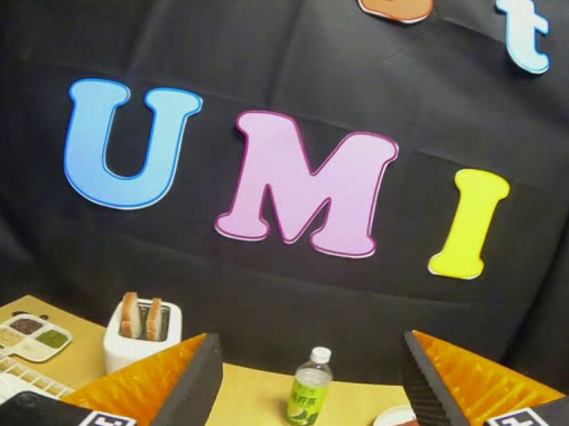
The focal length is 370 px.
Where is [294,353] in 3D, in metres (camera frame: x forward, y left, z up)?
(0.824, -0.016, -0.390)

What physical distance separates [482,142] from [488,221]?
224mm

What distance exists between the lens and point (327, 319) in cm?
81.3

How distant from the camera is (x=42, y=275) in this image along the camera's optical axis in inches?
30.67

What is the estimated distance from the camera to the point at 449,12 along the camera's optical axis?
70.2 cm

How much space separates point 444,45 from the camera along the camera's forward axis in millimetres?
718

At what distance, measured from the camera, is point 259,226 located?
77.1 centimetres

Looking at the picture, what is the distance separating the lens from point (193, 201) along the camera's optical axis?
0.758 meters

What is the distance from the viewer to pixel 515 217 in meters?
0.798

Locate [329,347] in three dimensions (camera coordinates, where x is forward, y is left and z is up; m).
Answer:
(0.825, -0.102, -0.373)

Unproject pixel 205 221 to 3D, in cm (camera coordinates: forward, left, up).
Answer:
(76.6, 16.8, -2.3)

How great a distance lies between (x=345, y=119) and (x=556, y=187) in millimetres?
624

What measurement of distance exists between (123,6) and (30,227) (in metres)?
0.649

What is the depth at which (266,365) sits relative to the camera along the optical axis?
826mm

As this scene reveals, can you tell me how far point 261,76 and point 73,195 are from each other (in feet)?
1.708

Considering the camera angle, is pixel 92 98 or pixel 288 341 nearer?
pixel 92 98

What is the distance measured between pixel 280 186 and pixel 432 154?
34.8 cm

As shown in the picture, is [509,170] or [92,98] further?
[509,170]

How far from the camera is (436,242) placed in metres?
0.797

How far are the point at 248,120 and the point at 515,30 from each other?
0.756 m

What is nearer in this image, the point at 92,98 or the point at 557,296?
the point at 92,98
